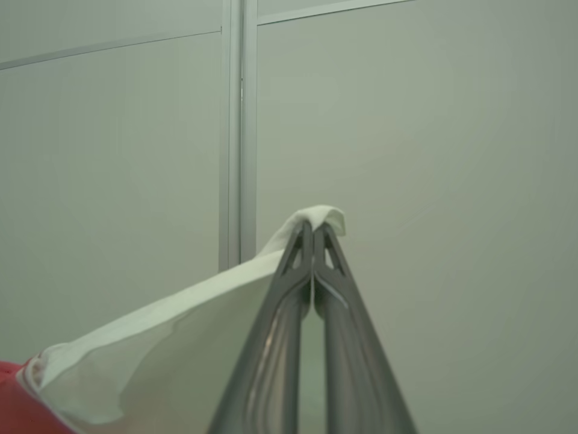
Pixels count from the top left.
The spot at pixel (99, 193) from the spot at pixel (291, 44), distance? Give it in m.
Just about 0.501 m.
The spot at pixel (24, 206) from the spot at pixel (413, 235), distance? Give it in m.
Just about 0.832 m.
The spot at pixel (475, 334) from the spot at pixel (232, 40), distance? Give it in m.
Just about 0.708 m.
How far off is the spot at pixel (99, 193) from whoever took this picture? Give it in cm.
Around 64.9 cm.
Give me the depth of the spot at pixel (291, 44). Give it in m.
About 0.583 m from the camera.
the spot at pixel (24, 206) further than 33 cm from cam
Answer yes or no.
Yes
